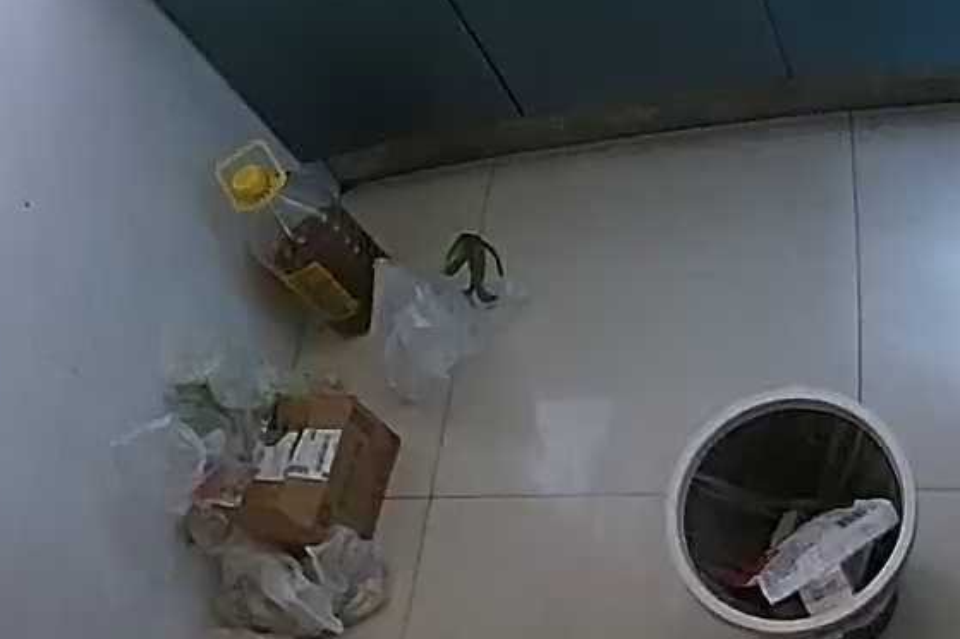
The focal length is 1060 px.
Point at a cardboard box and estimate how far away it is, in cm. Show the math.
Location: (322, 480)
Opposite edges: (296, 546), (351, 396)
Span in the image = sqrt((351 - 296)**2 + (546 - 396)**2) = 160 px
Actual span ~ 21.4 cm
Depth = focal length * actual span / span in the image = 1060 * 21.4 / 160 = 141.8 cm
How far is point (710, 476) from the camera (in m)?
1.035
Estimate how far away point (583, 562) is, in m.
1.311
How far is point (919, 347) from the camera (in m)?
1.191
